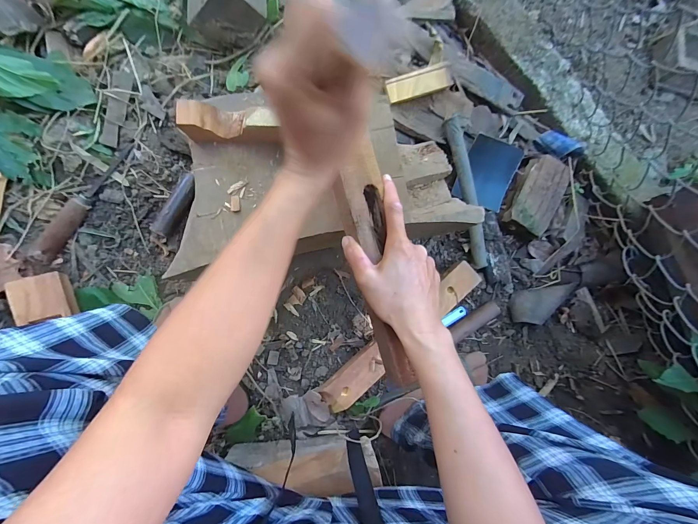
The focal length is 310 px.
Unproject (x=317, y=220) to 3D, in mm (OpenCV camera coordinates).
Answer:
(-42, -54, 401)

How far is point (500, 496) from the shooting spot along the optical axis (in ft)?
0.771

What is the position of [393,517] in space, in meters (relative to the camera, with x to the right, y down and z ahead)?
(0.050, 0.292, 0.349)

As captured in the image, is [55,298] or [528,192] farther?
[528,192]

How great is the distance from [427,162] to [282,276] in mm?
370

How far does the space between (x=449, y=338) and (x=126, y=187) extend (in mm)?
572

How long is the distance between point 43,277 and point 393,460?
67.6cm

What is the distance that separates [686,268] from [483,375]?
0.363m

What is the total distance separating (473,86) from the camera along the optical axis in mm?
592

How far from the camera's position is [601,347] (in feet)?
2.115

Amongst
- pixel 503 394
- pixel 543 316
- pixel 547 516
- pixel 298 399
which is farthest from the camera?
pixel 543 316

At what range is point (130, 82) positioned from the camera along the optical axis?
1.690 feet

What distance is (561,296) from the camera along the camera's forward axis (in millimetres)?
609

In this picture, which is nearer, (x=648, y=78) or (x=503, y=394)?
(x=503, y=394)

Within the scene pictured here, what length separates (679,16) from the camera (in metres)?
0.792

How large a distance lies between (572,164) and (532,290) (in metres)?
0.262

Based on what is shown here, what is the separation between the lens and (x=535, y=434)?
368 mm

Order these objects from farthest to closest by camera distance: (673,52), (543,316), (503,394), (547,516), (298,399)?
(673,52), (543,316), (298,399), (503,394), (547,516)

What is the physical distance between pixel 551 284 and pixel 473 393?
466 millimetres

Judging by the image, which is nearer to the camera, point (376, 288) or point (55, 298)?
point (376, 288)

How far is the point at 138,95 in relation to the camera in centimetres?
52.1

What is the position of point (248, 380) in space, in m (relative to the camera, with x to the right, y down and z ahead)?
(-0.181, 0.214, 0.550)

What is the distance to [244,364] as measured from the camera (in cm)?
25.0
